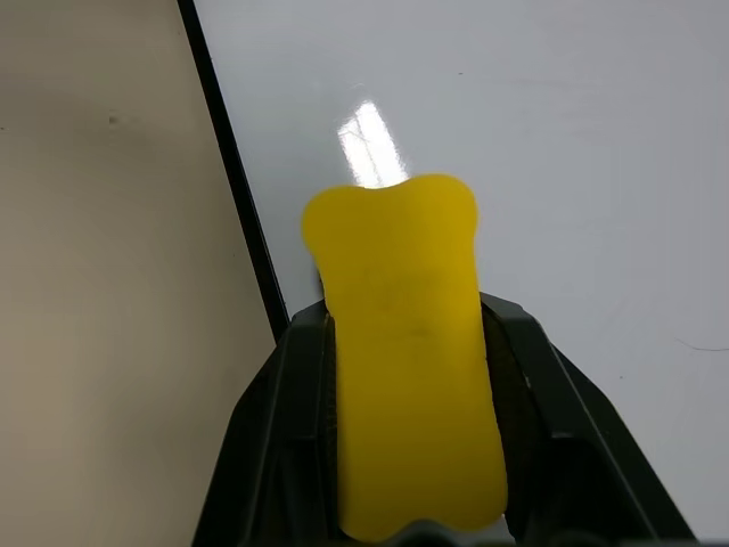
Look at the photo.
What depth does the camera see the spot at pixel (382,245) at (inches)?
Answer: 3.4
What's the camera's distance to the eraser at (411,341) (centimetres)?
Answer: 7.9
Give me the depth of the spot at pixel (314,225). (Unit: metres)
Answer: 0.089
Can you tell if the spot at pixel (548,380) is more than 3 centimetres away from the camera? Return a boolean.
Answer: True
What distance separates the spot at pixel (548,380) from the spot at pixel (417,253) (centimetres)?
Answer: 3.2
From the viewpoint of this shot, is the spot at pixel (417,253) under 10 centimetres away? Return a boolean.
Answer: True
